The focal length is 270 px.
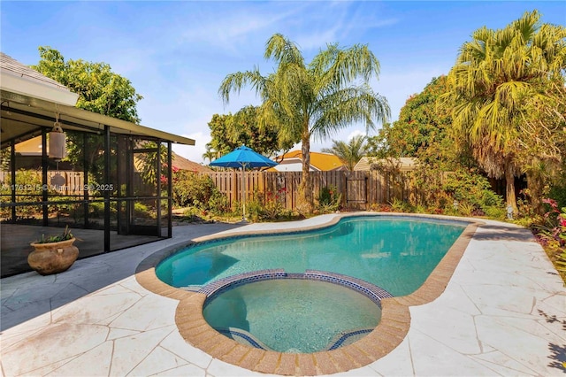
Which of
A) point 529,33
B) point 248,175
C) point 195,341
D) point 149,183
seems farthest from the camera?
point 248,175

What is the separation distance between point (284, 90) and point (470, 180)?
8.63m

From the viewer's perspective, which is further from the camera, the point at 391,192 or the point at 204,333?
the point at 391,192

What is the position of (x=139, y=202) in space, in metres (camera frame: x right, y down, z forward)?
(-3.67, 0.35, 6.80)

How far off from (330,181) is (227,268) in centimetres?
903

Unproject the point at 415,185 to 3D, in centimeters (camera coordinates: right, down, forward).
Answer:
(622, -15, 1251)

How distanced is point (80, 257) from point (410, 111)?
21.8 meters

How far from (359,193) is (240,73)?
7.79 m

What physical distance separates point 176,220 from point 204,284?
6.36m

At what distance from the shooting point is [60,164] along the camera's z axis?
7055 millimetres

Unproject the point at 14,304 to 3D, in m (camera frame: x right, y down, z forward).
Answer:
(-3.15, 1.36, 3.12)

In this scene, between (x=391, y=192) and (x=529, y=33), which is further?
(x=391, y=192)

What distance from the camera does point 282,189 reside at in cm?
1234

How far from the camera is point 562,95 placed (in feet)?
12.8

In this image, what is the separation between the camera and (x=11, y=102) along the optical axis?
4.09 meters

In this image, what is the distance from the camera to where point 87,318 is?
278 cm

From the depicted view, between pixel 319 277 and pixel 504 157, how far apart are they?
30.2 feet

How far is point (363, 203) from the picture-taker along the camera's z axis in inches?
520

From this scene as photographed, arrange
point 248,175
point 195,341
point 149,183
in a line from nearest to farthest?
point 195,341 < point 149,183 < point 248,175

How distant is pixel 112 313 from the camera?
9.45ft

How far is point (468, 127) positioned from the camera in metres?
9.01

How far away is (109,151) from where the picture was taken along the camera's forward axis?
5406 mm

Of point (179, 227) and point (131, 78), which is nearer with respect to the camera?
point (179, 227)
